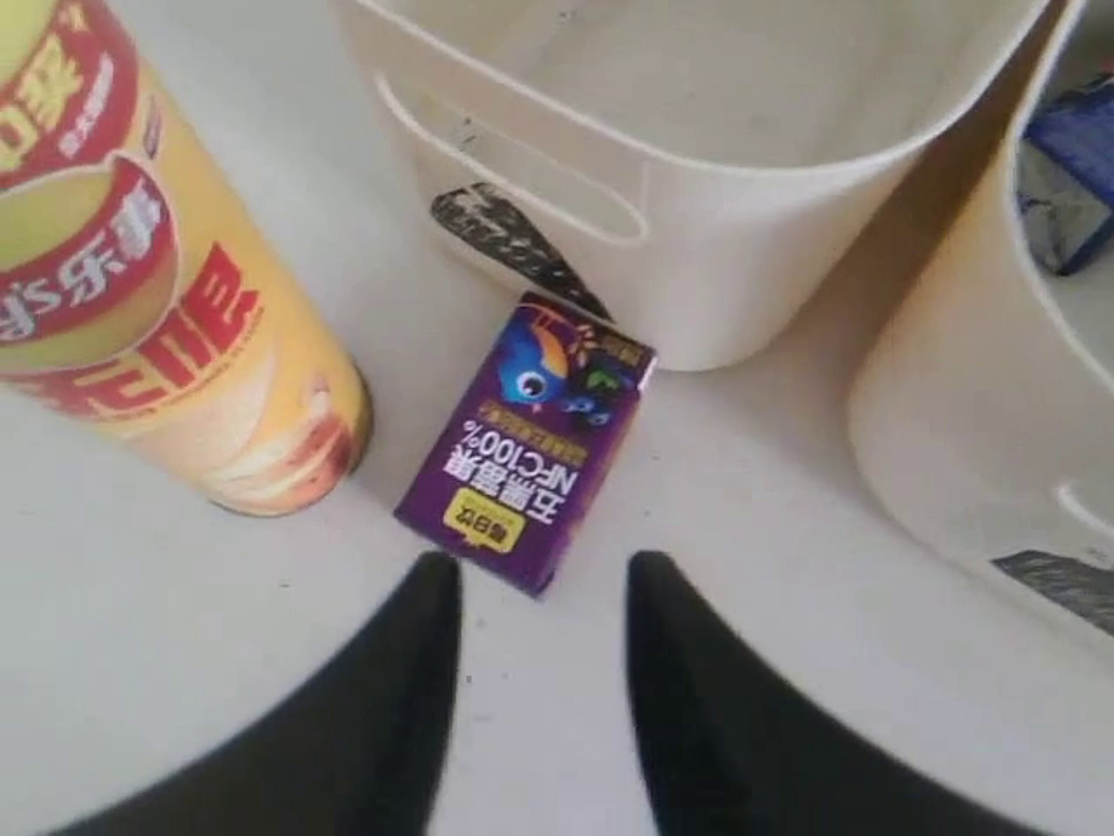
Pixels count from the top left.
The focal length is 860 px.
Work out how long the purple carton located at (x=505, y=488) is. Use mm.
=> My estimate is 85 mm.
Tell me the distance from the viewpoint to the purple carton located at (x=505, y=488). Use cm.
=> Estimated at 25.9 cm.
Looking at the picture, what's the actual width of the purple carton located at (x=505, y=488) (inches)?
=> Approximately 2.0 in.
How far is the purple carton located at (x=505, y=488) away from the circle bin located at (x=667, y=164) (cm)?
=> approx 12.5 cm
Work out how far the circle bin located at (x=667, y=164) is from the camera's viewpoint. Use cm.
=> The depth is 16.6 cm.
